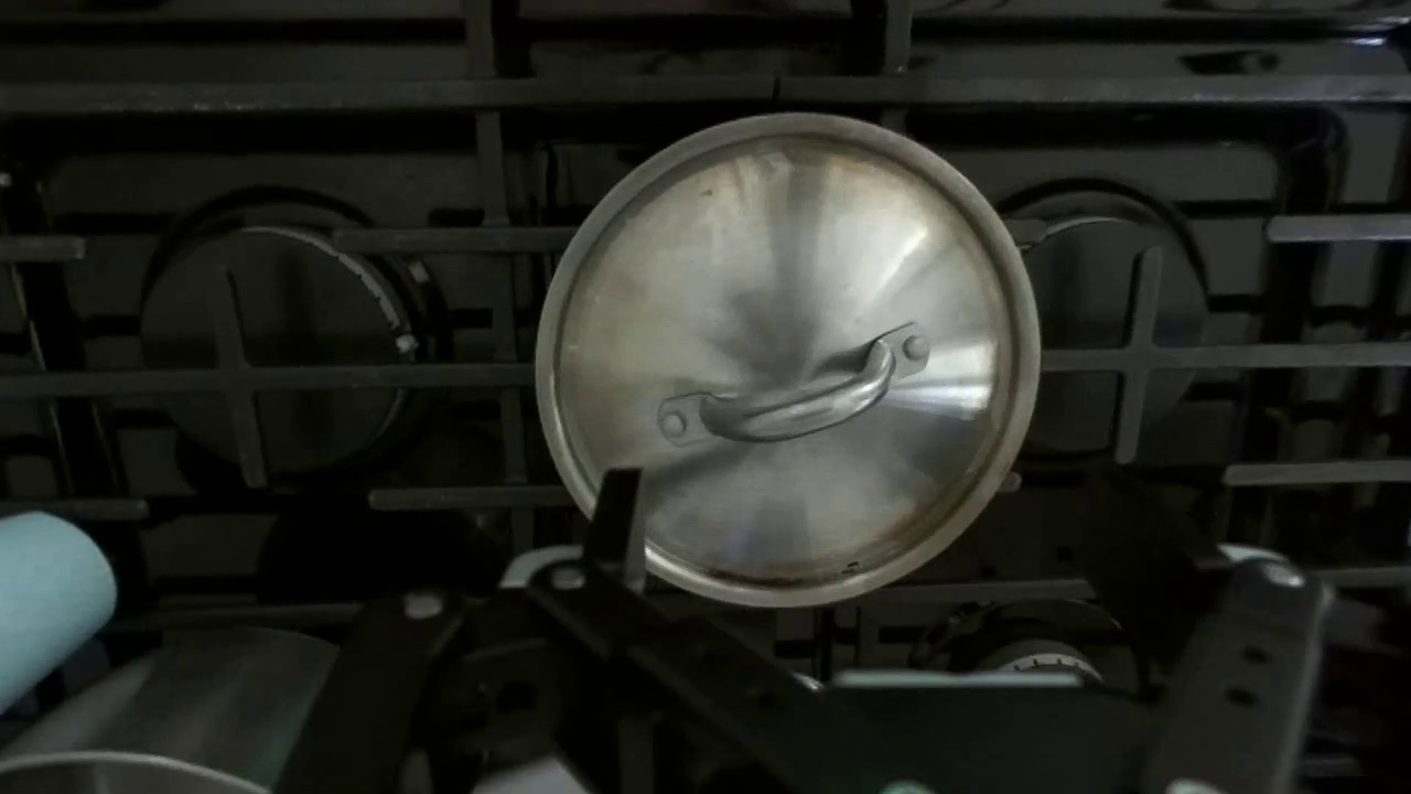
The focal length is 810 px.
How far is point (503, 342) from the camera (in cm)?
31.3
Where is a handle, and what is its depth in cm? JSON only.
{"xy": [762, 420], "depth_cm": 28.6}
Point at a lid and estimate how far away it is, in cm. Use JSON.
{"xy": [790, 326], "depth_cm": 30.5}
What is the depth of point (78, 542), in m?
0.32
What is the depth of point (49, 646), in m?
0.29
